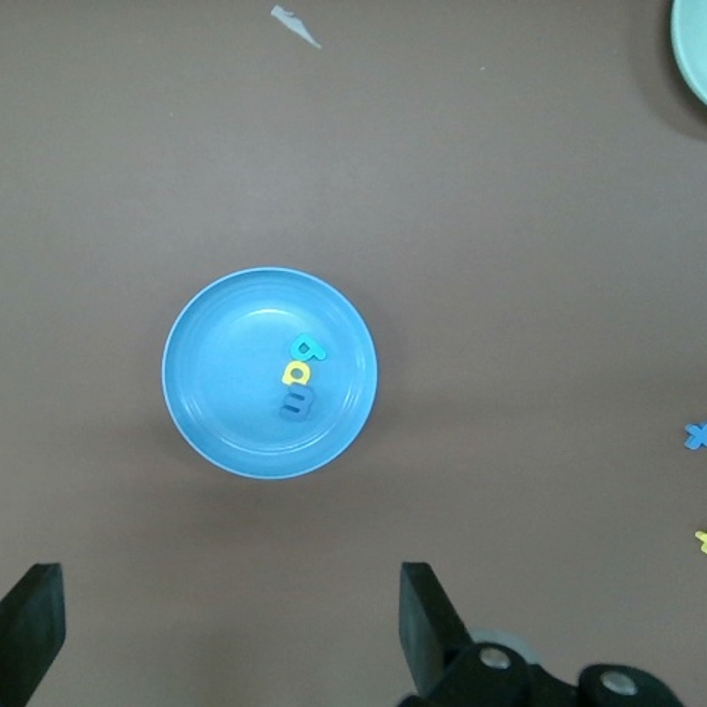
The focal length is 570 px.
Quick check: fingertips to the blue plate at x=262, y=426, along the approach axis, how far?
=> Roughly 38.4 centimetres
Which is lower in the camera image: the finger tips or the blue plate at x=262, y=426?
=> The finger tips
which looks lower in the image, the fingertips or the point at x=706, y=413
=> The fingertips
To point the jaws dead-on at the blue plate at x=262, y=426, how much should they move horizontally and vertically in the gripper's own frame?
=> 0.3 centimetres to the right; 3.5 centimetres down
